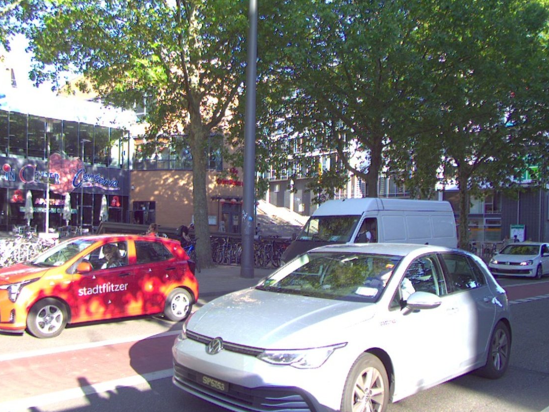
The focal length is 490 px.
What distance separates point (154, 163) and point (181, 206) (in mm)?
4648

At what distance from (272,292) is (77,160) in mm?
41064

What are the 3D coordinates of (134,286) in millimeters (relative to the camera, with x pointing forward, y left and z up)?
(7703, 2280, -1251)

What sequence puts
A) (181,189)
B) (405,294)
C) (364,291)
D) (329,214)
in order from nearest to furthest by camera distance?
(364,291) → (405,294) → (329,214) → (181,189)

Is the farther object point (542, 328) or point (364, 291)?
point (542, 328)

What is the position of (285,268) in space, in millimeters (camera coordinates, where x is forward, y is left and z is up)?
(5351, -106, -649)

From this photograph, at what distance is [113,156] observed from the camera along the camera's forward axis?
4634 cm

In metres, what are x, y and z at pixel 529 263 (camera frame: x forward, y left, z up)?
(20.61, -9.72, -2.20)

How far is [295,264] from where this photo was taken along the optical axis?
5474mm

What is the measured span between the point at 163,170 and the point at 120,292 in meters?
38.0

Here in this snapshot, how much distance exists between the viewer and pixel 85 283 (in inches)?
278

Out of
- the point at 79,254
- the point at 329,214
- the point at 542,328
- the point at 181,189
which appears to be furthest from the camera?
the point at 181,189

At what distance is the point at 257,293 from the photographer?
4.60 meters

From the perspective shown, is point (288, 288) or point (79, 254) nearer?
point (288, 288)

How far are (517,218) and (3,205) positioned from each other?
52.9m

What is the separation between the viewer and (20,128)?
4489 cm

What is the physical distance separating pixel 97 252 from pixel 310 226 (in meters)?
7.03

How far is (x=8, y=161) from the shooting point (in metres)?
37.2

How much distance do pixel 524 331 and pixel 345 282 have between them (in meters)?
4.38

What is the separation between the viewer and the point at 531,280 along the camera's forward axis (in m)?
18.8

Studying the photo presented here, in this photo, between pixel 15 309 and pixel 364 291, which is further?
pixel 15 309

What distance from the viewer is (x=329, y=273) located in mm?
6019

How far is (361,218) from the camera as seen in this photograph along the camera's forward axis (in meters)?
12.3
